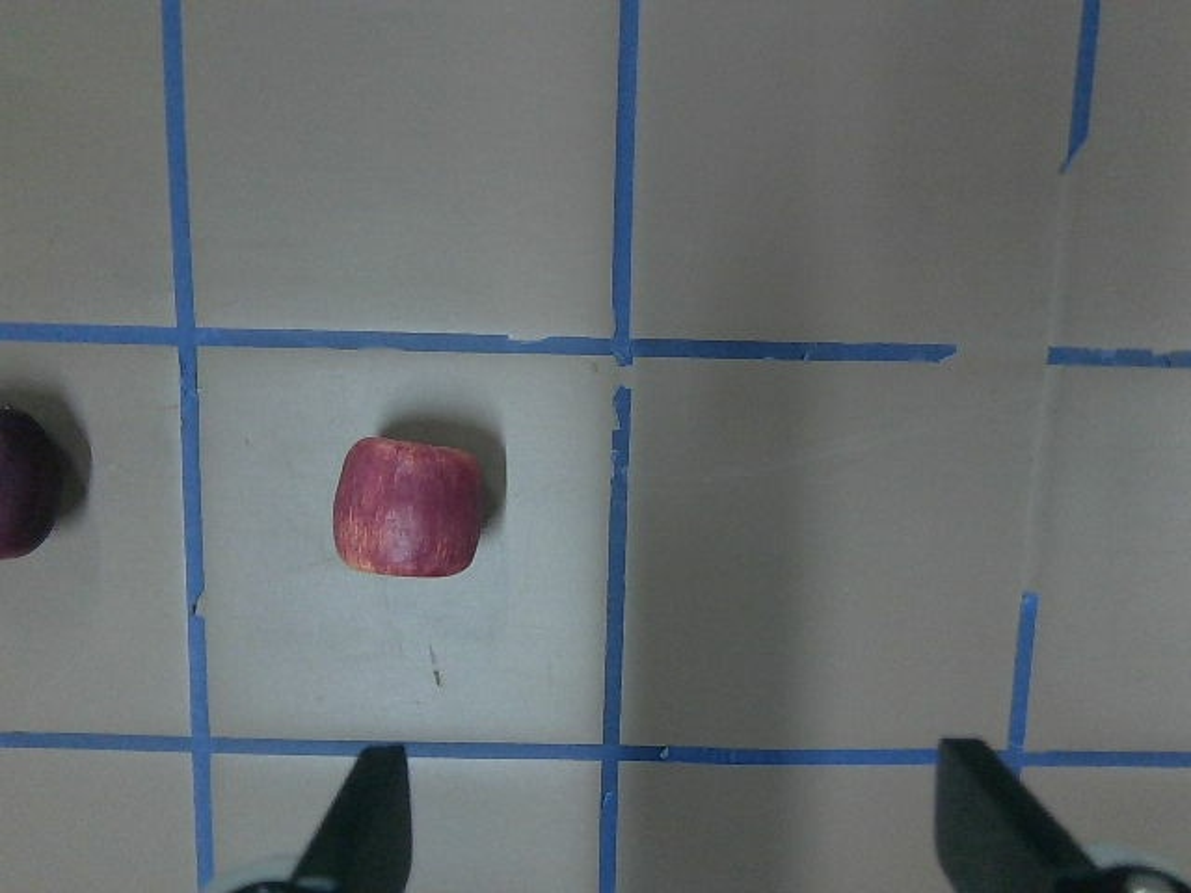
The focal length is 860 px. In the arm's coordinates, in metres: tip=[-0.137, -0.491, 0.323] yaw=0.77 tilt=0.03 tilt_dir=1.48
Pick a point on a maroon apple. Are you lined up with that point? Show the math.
Maroon apple: pixel (30, 469)
Spot straight below the gripper: (615, 495)
Error right in the image ≈ -0.307 m
Error up in the image ≈ 0.026 m
Image right, in the arm's axes = (cos(yaw), sin(yaw)) = (cos(0.77), sin(0.77)) = (0.718, 0.696)
Image up, in the arm's axes = (-sin(yaw), cos(yaw)) = (-0.696, 0.718)
Move = error right × image right + error up × image up = -0.307 × (0.718, 0.696) + 0.026 × (-0.696, 0.718) = (-0.239, -0.195) m
Target = tip + move = (-0.137, -0.491) + (-0.239, -0.195) = (-0.376, -0.686) m
Distance to move = √((-0.239)² + (-0.195)²) = 0.308 m
Lined up (within 0.02 m)? 0.308 ≥ 0.02, so no
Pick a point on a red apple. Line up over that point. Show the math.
Red apple: pixel (406, 497)
Spot straight below the gripper: (615, 495)
Error right in the image ≈ -0.105 m
Error up in the image ≈ 0.011 m
Image right, in the arm's axes = (cos(yaw), sin(yaw)) = (cos(0.77), sin(0.77)) = (0.718, 0.696)
Image up, in the arm's axes = (-sin(yaw), cos(yaw)) = (-0.696, 0.718)
Move = error right × image right + error up × image up = -0.105 × (0.718, 0.696) + 0.011 × (-0.696, 0.718) = (-0.083, -0.065) m
Target = tip + move = (-0.137, -0.491) + (-0.083, -0.065) = (-0.220, -0.556) m
Distance to move = √((-0.083)² + (-0.065)²) = 0.105 m
Lined up before the move (within 0.02 m)? 0.105 ≥ 0.02, so no
